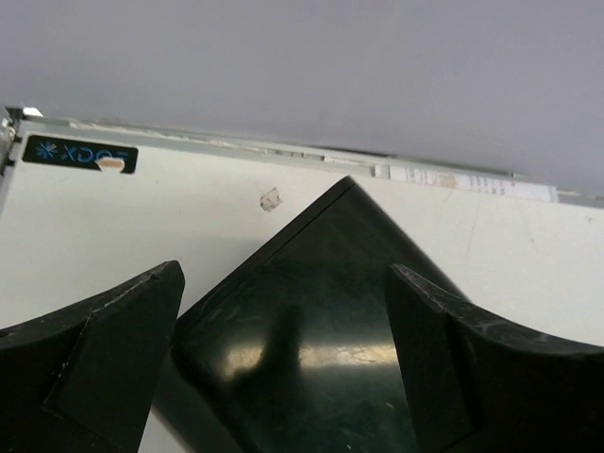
How far away from the viewer does the surface at <234, 187> sit in cm?
Answer: 43.1 cm.
For the log: distance between the surface at <234, 187> and the surface at <150, 384> in cm?
Answer: 32.6 cm.
Depth check: which is nearer the camera, the surface at <111, 387> or the surface at <382, 394>?
Answer: The surface at <111, 387>.
i need the depth for the surface at <125, 153>
I need it in cm.
Answer: 41.2 cm.
Is the surface at <150, 384> out past 8 cm from the camera? Answer yes or no.
Answer: Yes.
How far back from the lens is the surface at <526, 135> in cm?
Answer: 48.3 cm.
